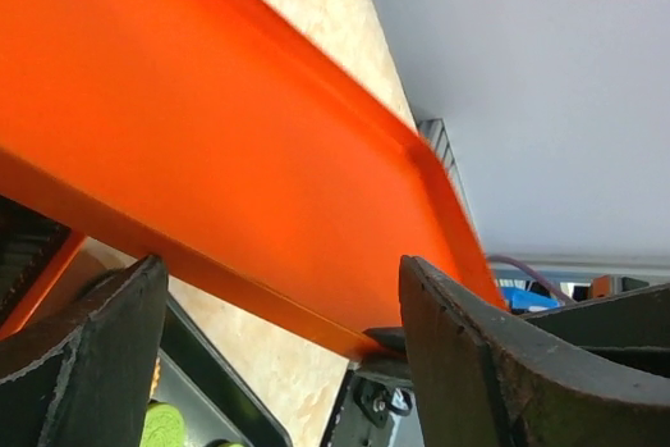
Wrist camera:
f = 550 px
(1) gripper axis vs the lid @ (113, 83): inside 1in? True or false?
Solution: False.
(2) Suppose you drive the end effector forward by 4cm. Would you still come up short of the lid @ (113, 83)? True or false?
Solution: True.
